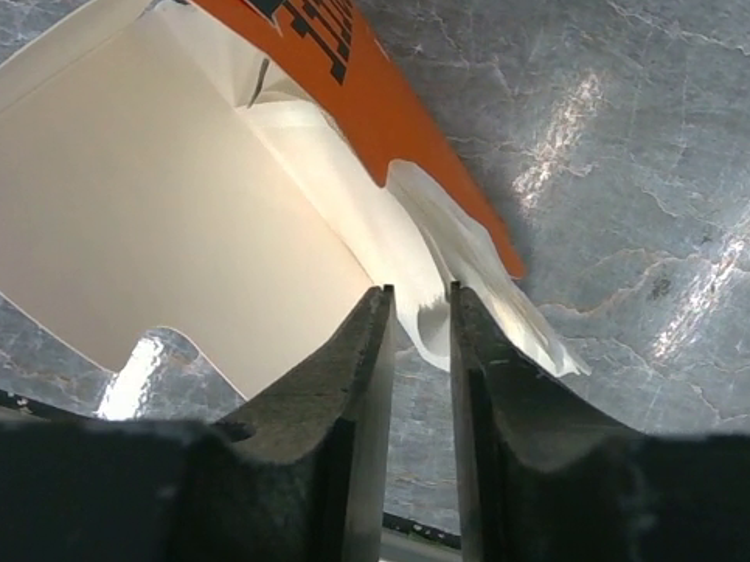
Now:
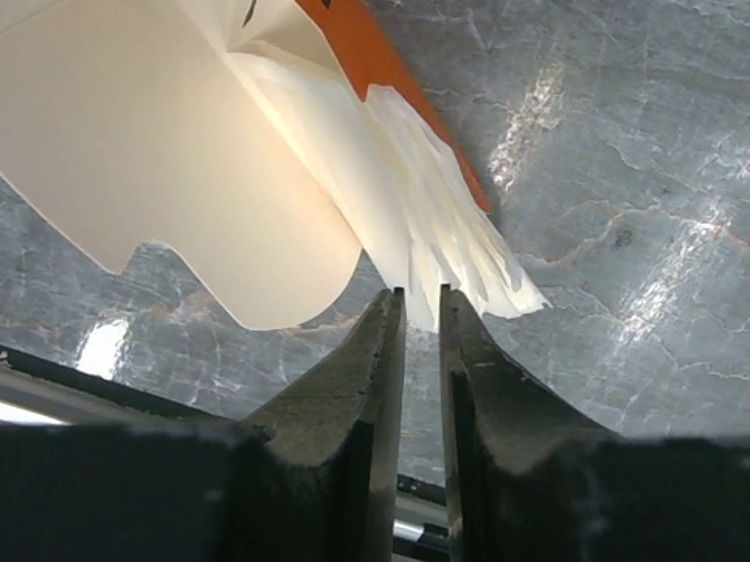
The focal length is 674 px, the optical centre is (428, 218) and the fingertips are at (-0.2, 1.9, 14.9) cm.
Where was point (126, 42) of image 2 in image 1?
[130, 108]
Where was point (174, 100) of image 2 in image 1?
[182, 164]
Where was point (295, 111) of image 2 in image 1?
[311, 160]
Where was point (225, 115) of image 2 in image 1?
[236, 168]
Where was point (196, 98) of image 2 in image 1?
[204, 157]
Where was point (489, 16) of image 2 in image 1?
[516, 61]
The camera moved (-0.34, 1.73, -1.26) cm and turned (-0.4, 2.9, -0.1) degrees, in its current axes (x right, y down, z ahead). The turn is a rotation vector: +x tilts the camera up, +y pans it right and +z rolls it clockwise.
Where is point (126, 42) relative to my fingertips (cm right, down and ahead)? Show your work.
In image 1: (130, 108)
Lens distortion: small
With the camera's turn undone = (130, 108) rotated by (0.4, -2.9, 0.1) degrees = (88, 100)
Shift in y = 100 - 42 = 58 px
Pixels from centre = 100 - 218 = -118 px
Depth = (focal length * move down - pixels from centre * move ahead) / shift = (674 * 1.73 - (-118) * (-1.26)) / 58 = (1166.02 - 148.68) / 58 = 1017.34 / 58 = 17.5 cm
Right of the camera: about -8.0 cm
Down from the camera: about -4.7 cm
Offset = (right, down, depth) - fingertips = (-8.0, -4.7, 17.5) - (-0.2, 1.9, 14.9) = (-7.8, -6.6, 2.6) cm
If I closed now, would that point be between the fingertips? no
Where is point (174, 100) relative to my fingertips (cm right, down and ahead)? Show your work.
In image 1: (182, 164)
Lens distortion: small
With the camera's turn undone = (182, 164) rotated by (0.4, -2.9, 0.1) degrees = (143, 158)
Shift in y = 158 - 100 = 58 px
Pixels from centre = 158 - 218 = -60 px
Depth = (focal length * move down - pixels from centre * move ahead) / shift = (674 * 1.73 - (-60) * (-1.26)) / 58 = (1166.02 - 75.6) / 58 = 1090.42 / 58 = 18.8 cm
Right of the camera = (x - centre x) * depth / focal length = (174 - 428) * 18.8 / 674 = -7.1 cm
Down from the camera = (y - centre y) * depth / focal length = (100 - 218) * 18.8 / 674 = -3.3 cm
Offset = (right, down, depth) - fingertips = (-7.1, -3.3, 18.8) - (-0.2, 1.9, 14.9) = (-6.9, -5.2, 3.9) cm
If I closed now, would that point be between the fingertips? no
